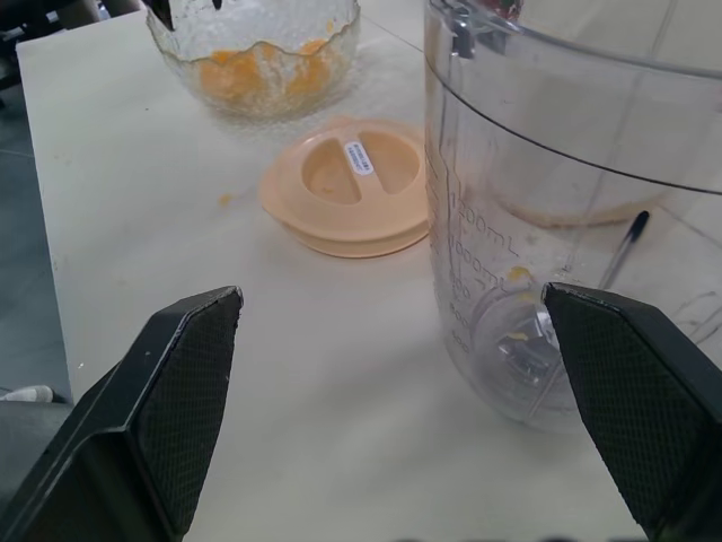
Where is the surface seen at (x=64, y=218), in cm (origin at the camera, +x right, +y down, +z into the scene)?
(-22.7, -4.1, 34.1)

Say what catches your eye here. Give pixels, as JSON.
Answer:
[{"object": "jar", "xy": [564, 204]}]

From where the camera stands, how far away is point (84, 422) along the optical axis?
0.183 ft

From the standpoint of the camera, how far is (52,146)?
41.1cm

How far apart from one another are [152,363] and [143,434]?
0.034 feet

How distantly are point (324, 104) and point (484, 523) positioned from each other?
13.89 inches

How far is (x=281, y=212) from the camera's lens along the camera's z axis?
29.7 centimetres

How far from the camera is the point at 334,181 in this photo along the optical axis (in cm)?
31.5

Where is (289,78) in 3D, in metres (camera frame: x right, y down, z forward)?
(-0.058, -0.165, 0.377)

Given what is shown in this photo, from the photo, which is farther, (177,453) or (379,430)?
(379,430)

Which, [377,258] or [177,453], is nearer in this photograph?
[177,453]

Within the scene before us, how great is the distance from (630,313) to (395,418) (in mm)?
155

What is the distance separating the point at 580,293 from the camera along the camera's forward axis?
0.09 metres

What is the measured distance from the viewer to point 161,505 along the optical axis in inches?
2.45

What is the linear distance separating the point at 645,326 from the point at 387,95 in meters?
0.38

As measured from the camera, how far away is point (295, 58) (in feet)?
1.18

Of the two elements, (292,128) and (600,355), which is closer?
(600,355)

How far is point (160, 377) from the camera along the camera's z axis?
0.06 meters
